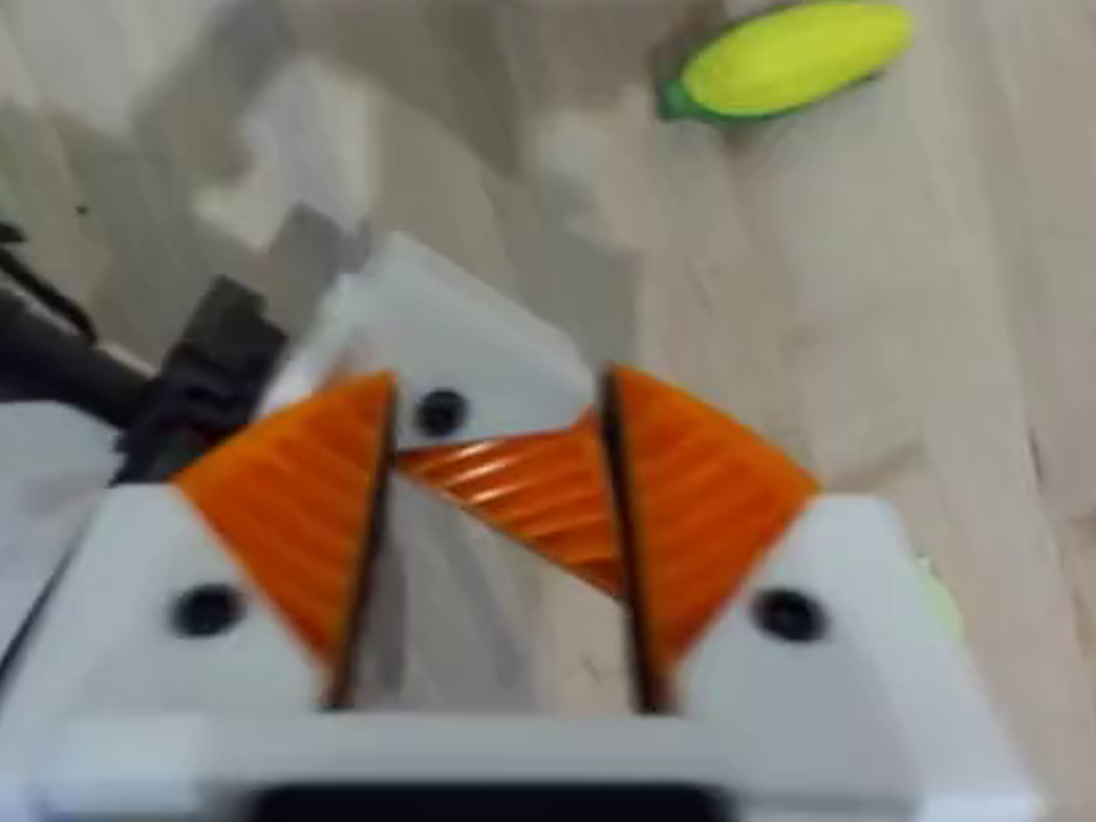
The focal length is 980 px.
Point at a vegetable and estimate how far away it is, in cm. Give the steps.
Position in the image: (785, 55)
Endpoints: (767, 13), (799, 109)
Span in the image = sqrt((799 - 767)^2 + (109 - 13)^2) = 101 px
Physical span: about 3.5 cm
Distance from the camera = focal length * physical span / span in the image = 980 * 3.5 / 101 = 34.0 cm
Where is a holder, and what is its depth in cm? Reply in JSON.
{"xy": [423, 345], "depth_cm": 19.5}
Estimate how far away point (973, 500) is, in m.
0.424
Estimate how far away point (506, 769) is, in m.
0.101
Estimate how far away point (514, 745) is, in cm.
10.4
